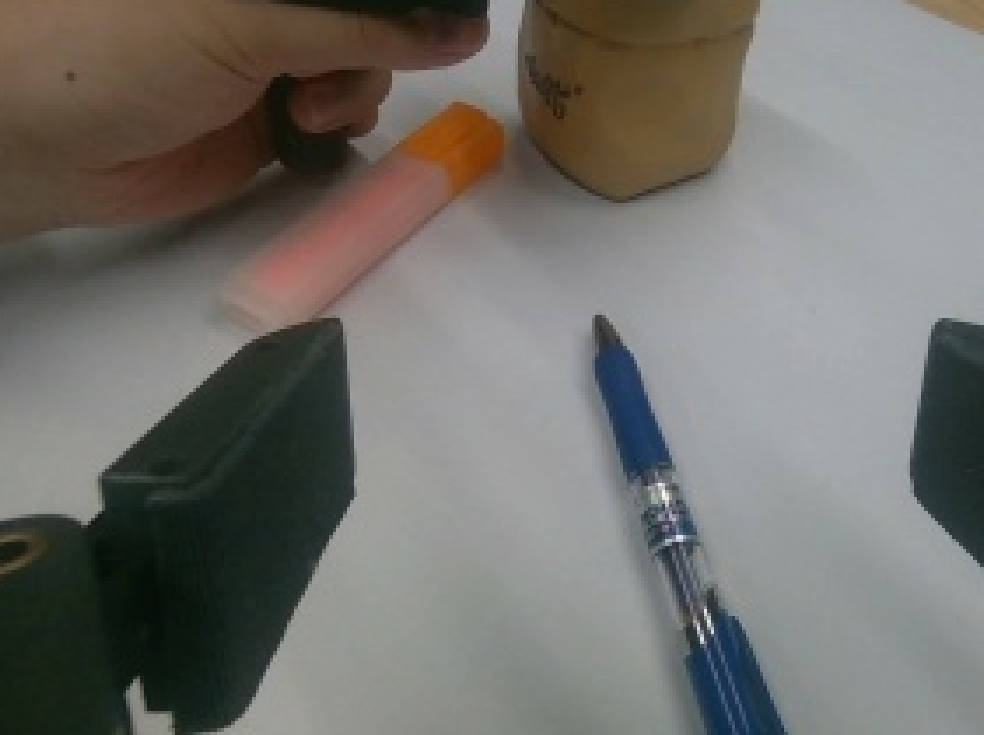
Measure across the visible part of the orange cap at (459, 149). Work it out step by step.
Real size ≈ 2.4 cm
Edges: (435, 120), (480, 174)
Size in pixels = √((480 − 435)² + (174 − 120)²) = 70 px
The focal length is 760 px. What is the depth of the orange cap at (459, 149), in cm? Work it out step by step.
Distance = focal length × real size / size in pixels = 760 × 2.4 / 70 = 26.1 cm
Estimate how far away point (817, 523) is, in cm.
18.2
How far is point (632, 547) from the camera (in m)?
0.177
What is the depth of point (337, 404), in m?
0.090
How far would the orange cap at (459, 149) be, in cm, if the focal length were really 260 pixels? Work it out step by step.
Distance = focal length × real size / size in pixels = 260 × 2.4 / 70 = 8.9 cm
